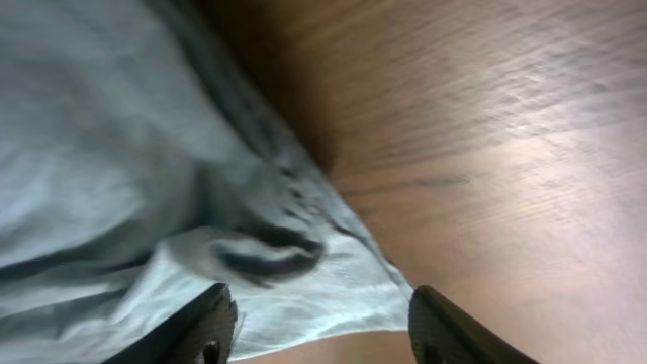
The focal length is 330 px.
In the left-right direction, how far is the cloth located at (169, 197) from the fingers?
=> 5.4 cm left, approximately.
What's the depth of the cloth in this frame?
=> 11.8 cm or so.
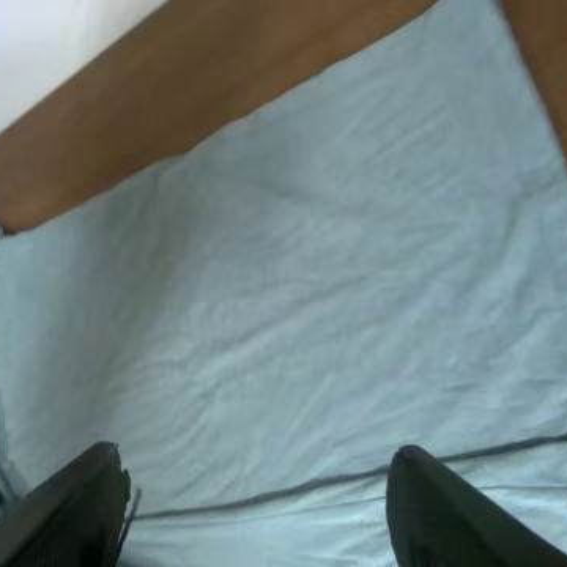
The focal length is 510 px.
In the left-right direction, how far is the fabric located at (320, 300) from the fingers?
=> 4.1 cm right, approximately.
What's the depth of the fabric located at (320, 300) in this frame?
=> 33.3 cm or so.
